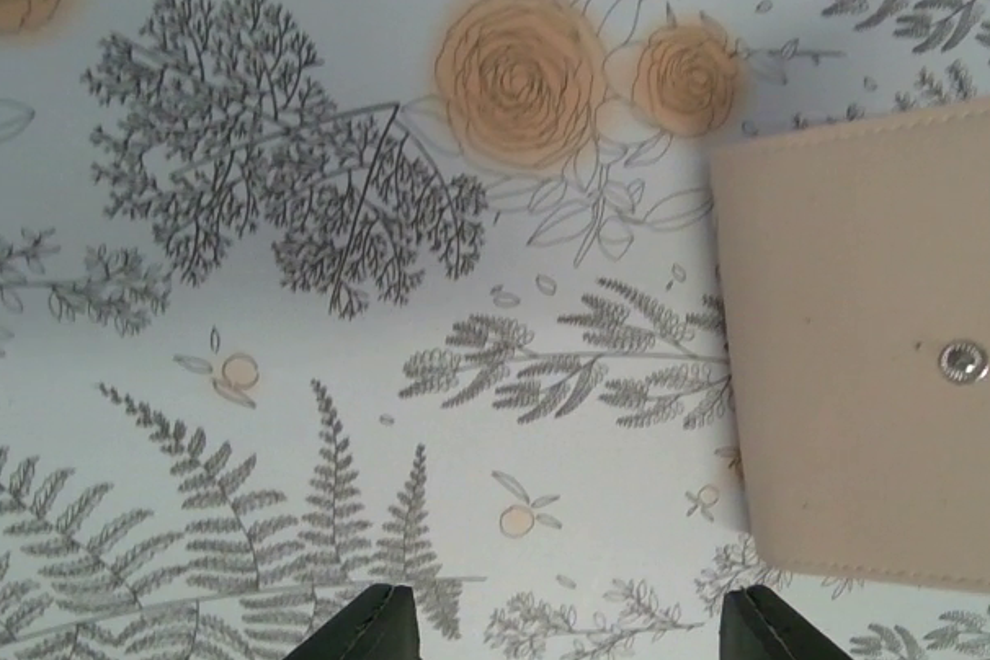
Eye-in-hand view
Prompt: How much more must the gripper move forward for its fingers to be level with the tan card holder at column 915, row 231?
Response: 68 millimetres.

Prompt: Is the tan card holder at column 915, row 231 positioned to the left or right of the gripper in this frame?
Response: Right.

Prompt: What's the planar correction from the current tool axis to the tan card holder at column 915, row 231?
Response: 68 millimetres right and 37 millimetres up.

